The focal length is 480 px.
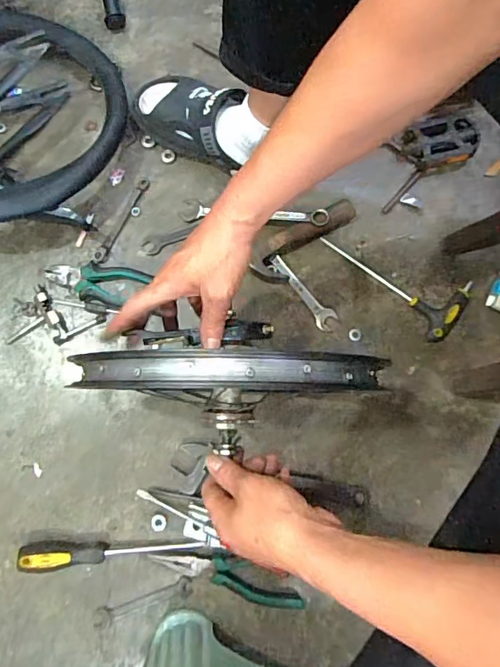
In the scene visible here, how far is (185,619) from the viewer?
2.024 feet

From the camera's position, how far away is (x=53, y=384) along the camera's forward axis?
650 mm

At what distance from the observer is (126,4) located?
71.6cm

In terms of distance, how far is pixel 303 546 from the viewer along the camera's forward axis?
38.5 centimetres

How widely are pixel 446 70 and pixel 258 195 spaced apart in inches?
6.15

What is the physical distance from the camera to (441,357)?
2.244ft

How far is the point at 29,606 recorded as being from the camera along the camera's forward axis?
0.610 metres

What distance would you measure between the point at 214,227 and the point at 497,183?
0.523 metres

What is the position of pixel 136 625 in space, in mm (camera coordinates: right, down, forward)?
(-135, 332, 617)

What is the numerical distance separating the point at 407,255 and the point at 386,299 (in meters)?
0.075

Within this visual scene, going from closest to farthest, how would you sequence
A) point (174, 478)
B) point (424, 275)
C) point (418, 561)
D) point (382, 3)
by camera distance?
point (382, 3) → point (418, 561) → point (174, 478) → point (424, 275)

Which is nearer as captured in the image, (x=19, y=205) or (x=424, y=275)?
(x=19, y=205)

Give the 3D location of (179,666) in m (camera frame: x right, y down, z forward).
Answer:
(-0.074, 0.325, 0.541)

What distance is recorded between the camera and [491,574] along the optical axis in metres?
0.327

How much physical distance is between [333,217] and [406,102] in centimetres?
37.3

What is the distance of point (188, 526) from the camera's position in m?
0.630

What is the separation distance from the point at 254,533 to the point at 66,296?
0.415m

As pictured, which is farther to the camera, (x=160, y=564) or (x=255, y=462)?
(x=160, y=564)

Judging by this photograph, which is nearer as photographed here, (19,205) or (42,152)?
(19,205)

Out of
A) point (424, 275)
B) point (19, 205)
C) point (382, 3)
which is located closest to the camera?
point (382, 3)

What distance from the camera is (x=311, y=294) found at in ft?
2.221

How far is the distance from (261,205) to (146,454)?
1.264ft

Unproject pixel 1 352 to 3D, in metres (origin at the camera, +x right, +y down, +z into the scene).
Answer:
(-0.341, 0.023, 0.648)
